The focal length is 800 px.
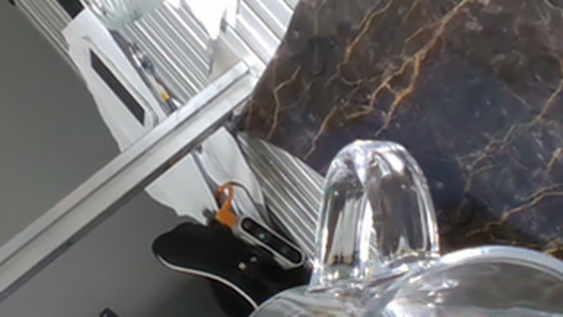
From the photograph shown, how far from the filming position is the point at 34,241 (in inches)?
24.10

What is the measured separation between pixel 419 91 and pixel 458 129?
1.32 inches

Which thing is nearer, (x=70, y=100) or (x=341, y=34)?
(x=341, y=34)

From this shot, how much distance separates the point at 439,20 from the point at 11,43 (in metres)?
1.104

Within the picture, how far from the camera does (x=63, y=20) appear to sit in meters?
1.018

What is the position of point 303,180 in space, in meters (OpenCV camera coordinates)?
(0.020, 0.021, 0.752)

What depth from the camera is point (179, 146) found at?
26.04 inches

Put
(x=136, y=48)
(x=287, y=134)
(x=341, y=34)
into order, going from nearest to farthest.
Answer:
(x=341, y=34), (x=287, y=134), (x=136, y=48)

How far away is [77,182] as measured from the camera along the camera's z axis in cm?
136.2

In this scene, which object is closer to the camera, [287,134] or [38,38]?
[287,134]

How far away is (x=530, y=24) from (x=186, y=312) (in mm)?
921

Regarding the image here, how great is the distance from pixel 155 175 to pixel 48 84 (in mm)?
818

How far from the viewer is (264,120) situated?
27.01 inches

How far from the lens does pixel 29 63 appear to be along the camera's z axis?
1.406 metres

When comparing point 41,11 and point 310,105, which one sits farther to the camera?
point 41,11

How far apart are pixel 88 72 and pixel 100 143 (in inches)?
14.18

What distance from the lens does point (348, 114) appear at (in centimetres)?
60.7

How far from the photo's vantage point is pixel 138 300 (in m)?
1.231

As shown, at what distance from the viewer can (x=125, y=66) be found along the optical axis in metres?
0.923

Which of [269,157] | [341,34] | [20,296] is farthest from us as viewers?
[20,296]

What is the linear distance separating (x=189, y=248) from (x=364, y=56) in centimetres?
39.9

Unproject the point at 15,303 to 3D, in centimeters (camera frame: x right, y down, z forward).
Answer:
(-40.2, 21.9, 117.6)

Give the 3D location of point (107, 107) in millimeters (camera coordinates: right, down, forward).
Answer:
(-236, -70, 1088)
